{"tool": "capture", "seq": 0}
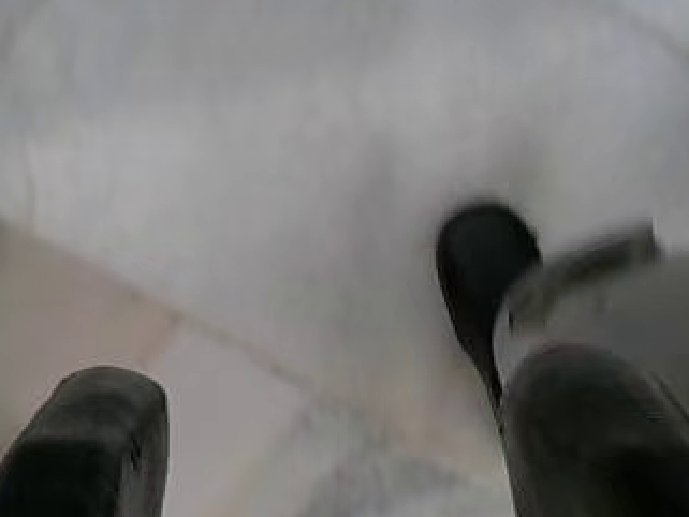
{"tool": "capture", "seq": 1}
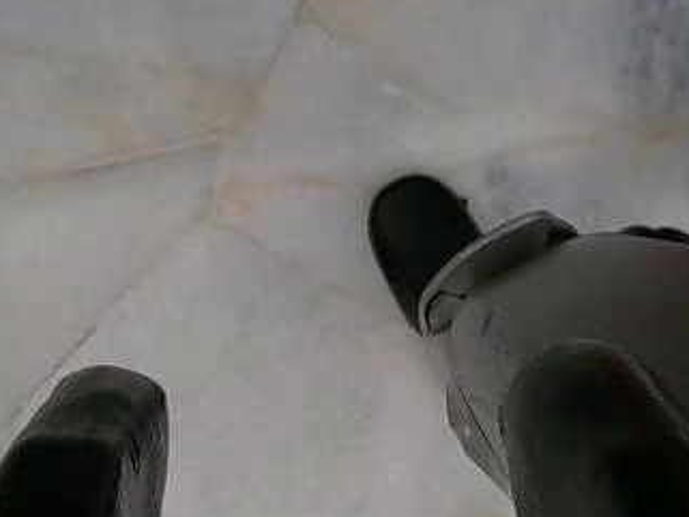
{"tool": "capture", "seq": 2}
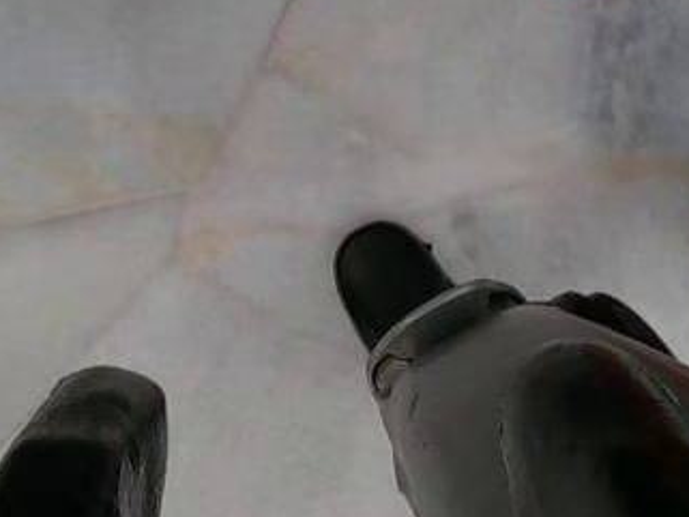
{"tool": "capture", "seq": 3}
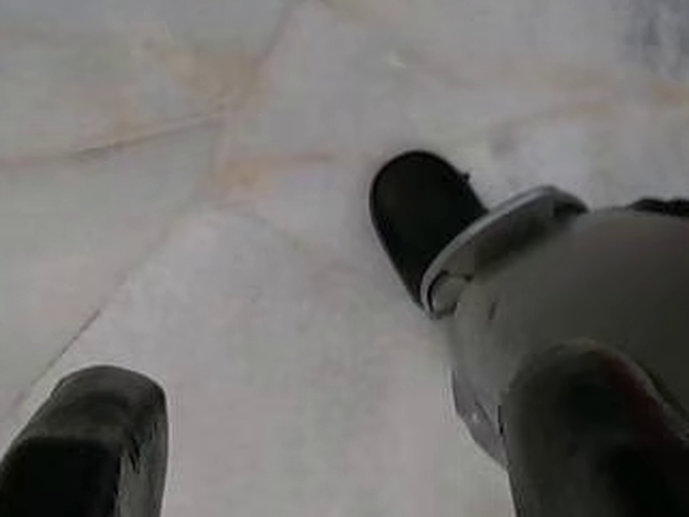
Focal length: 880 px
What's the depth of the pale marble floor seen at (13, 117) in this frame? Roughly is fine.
The depth is 0.61 metres.
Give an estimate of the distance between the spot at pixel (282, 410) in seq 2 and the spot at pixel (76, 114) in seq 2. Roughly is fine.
~0.25 metres
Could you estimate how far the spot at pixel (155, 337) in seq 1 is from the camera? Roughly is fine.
Its depth is about 0.62 metres.
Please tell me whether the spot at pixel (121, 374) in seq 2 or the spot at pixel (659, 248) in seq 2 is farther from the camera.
The spot at pixel (659, 248) in seq 2 is deeper.
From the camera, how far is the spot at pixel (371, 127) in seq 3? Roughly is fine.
The spot at pixel (371, 127) in seq 3 sits about 0.62 metres away.
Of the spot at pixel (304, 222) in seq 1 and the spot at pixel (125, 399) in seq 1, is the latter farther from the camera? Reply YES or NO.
NO
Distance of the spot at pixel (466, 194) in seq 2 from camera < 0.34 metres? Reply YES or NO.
NO
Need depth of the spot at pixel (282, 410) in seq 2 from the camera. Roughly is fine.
About 0.62 metres.
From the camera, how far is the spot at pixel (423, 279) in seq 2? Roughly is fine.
It's 0.58 metres away.
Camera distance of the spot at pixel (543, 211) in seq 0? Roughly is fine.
The depth is 0.62 metres.
